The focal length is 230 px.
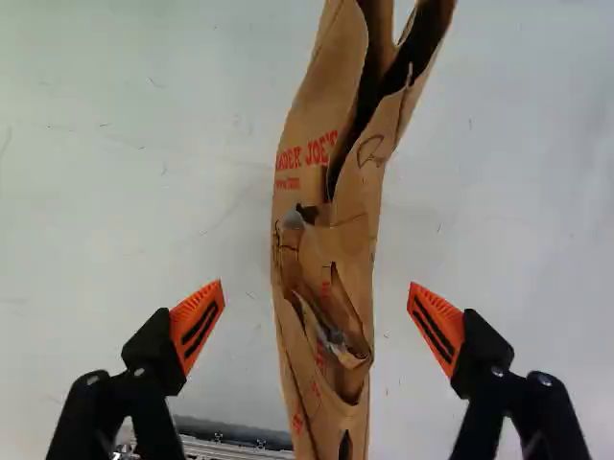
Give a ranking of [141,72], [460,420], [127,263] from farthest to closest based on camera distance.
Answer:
1. [460,420]
2. [127,263]
3. [141,72]

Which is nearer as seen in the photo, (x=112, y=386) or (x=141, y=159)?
(x=112, y=386)

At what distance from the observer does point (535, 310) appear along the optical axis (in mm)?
505

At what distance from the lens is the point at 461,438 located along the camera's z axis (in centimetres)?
8.1

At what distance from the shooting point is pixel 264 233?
17.56 inches

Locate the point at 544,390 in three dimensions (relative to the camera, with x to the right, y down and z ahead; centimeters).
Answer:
(9.7, 6.5, 9.5)

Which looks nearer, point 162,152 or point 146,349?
point 146,349

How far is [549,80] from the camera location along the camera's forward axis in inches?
15.63

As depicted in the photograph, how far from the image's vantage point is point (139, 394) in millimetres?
95

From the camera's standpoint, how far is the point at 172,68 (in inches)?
14.80

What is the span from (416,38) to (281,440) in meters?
0.760

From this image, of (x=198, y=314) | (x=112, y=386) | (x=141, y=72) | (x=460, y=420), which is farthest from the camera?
(x=460, y=420)

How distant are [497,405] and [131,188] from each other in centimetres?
55.1

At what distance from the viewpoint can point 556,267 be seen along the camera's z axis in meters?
0.483

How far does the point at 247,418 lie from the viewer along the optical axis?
54.6 cm

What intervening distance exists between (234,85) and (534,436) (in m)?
0.506

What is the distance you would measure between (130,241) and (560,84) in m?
0.855

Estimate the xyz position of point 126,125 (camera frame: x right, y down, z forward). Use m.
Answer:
(-0.332, -0.199, 0.393)

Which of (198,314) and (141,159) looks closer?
(198,314)

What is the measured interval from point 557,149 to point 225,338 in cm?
76.6

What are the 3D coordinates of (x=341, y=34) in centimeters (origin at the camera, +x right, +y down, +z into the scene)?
(1.2, -9.9, 10.9)

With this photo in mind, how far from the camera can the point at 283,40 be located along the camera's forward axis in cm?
37.2

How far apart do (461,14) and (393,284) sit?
19.27 inches
